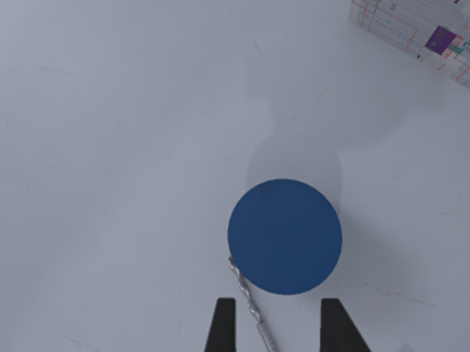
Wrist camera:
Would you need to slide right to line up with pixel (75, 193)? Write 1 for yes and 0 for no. 0
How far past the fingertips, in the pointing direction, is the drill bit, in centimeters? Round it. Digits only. 9
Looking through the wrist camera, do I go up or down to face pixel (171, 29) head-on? up
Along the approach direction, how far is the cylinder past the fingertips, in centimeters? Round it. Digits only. 7
